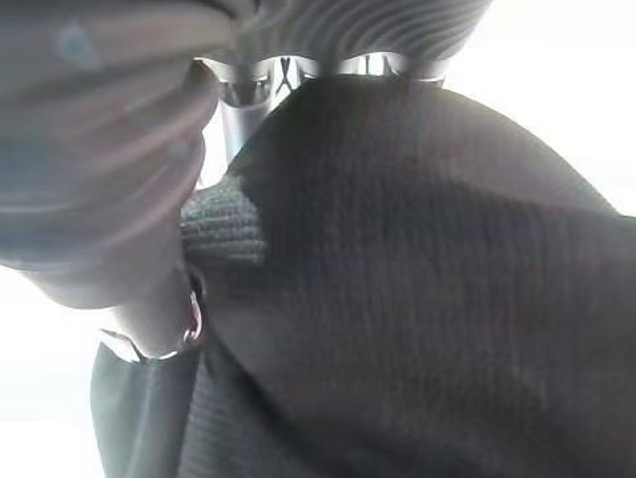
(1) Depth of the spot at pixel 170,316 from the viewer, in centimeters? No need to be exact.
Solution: 7 cm
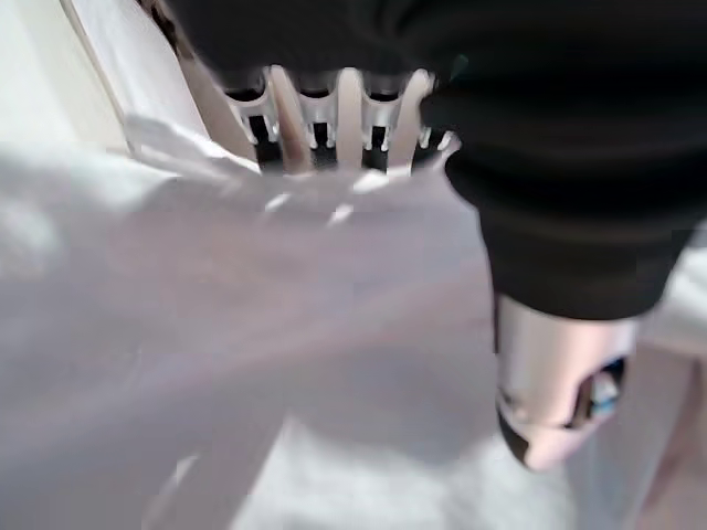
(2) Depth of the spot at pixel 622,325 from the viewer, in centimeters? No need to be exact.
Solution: 8 cm
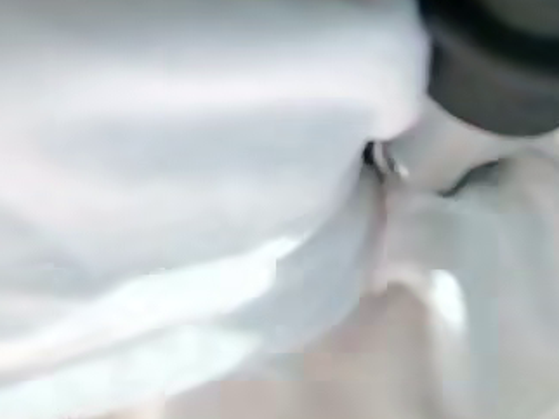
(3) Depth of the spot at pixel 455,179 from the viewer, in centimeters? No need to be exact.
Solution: 9 cm
